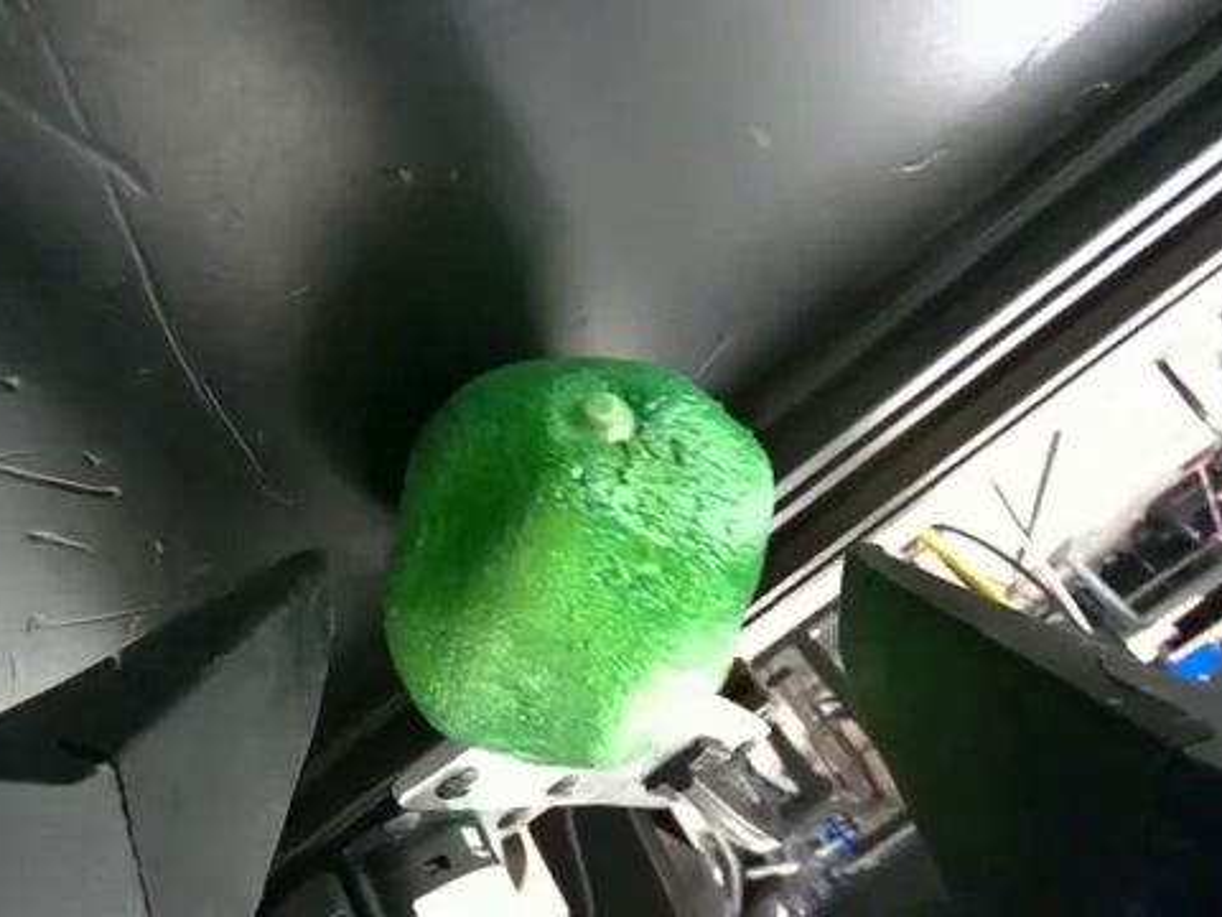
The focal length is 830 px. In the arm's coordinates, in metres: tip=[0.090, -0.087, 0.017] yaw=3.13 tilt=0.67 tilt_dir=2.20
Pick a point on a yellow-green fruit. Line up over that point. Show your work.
Yellow-green fruit: at (589, 480)
Going straight down, the gripper lands at: (599, 592)
Offset right in the image ≈ 0.001 m
Offset up in the image ≈ 0.017 m
Image right, in the arm's axes = (cos(yaw), sin(yaw)) = (cos(3.13), sin(3.13)) = (-1.000, 0.012)
Image up, in the arm's axes = (-sin(yaw), cos(yaw)) = (-0.012, -1.000)
Move = offset right × image right + offset up × image up = 0.001 × (-1.000, 0.012) + 0.017 × (-0.012, -1.000) = (-0.001, -0.017) m
Goal = tip + move = (0.090, -0.087) + (-0.001, -0.017) = (0.089, -0.104) m
Length of the move = √((-0.001)² + (-0.017)²) = 0.017 m
Already lined up (within 0.02 m)? 0.017 < 0.02, so yes
